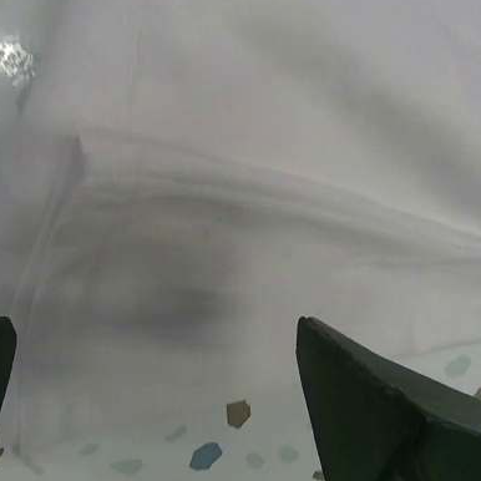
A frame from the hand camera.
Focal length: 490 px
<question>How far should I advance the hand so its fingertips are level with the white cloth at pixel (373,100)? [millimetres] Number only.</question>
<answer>94</answer>
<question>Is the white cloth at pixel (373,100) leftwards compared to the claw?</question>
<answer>No</answer>
